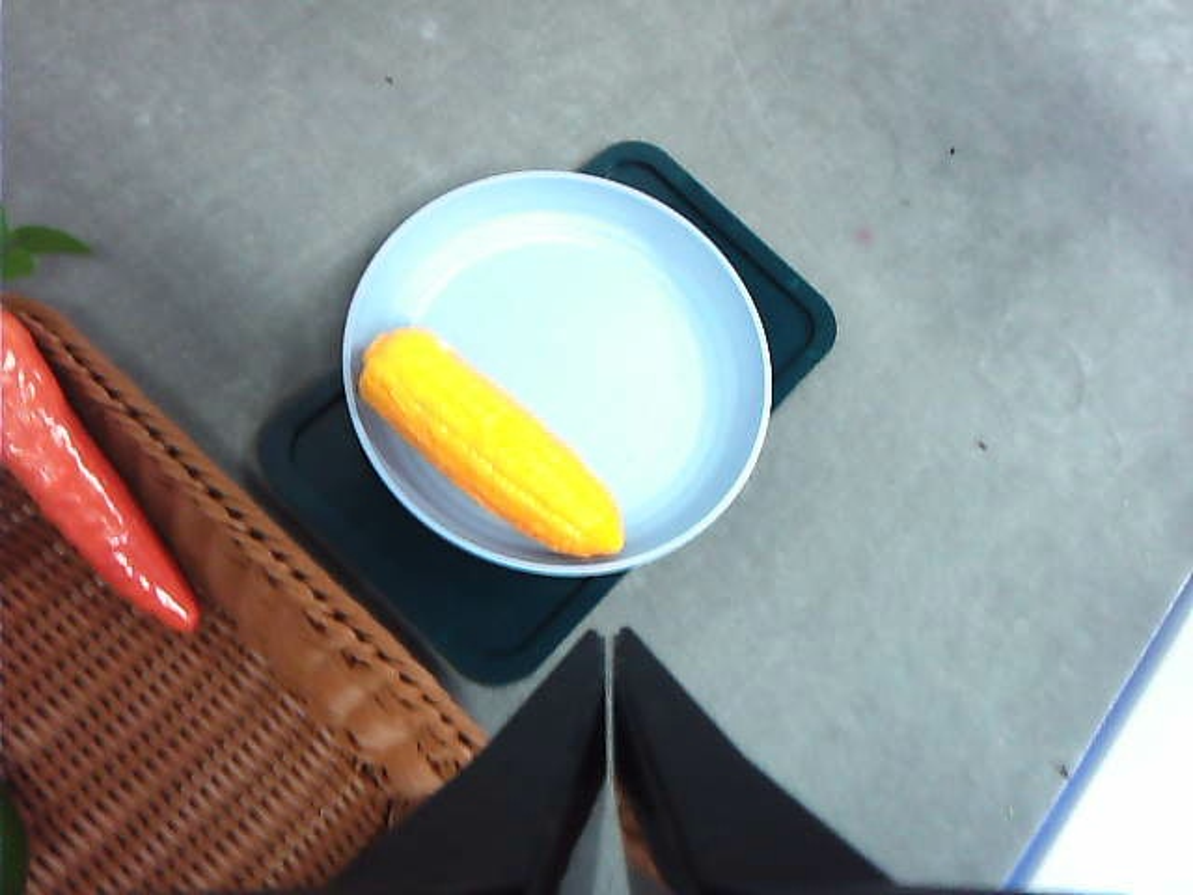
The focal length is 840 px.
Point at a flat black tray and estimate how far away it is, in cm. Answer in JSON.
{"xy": [468, 618], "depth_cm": 37.6}
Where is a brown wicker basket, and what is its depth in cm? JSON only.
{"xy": [207, 709], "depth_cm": 34.1}
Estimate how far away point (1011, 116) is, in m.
0.530
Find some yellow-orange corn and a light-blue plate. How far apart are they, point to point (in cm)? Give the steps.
Yellow-orange corn: pixel (489, 442), depth ≈ 36.1 cm
Light-blue plate: pixel (616, 301), depth ≈ 43.9 cm
Offset across the image ≈ 9.2 cm
Depth offset = 43.9 − 36.1 = 7.8 cm
Total distance = √(offset across the image² + depth offset²) = √(9.2² + 7.8²) = 12.1 cm
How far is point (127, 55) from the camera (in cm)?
43.5
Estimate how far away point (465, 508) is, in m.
0.384
